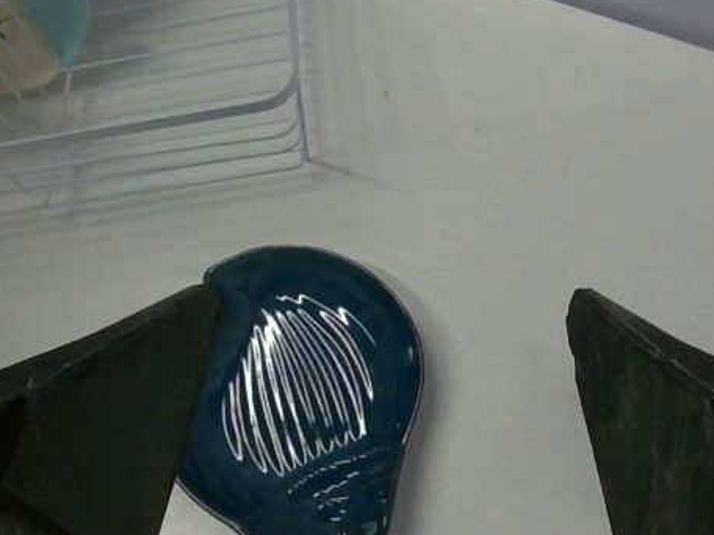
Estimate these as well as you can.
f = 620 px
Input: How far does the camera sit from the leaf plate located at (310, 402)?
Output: 14.4 in
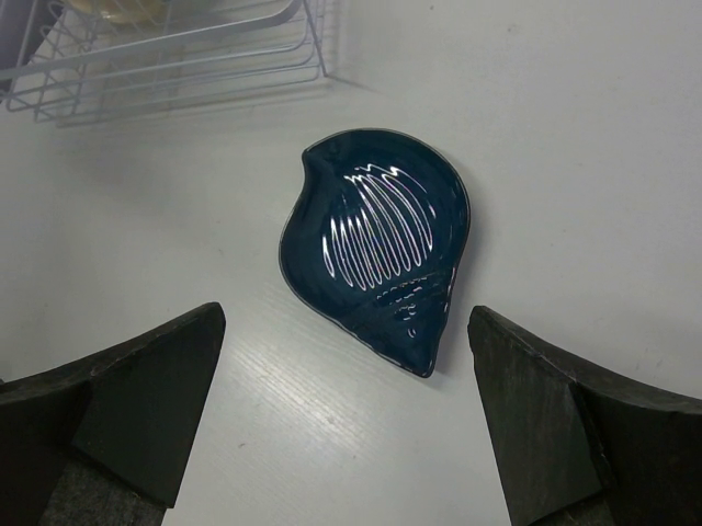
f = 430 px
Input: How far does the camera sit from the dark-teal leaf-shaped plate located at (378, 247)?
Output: 13.4 in
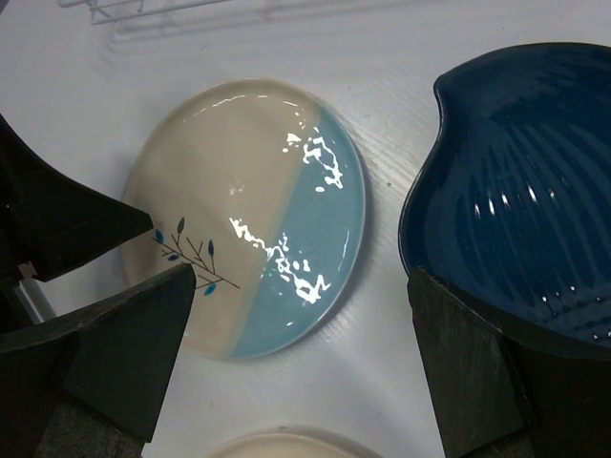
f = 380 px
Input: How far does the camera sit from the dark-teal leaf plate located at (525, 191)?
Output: 7.7 in
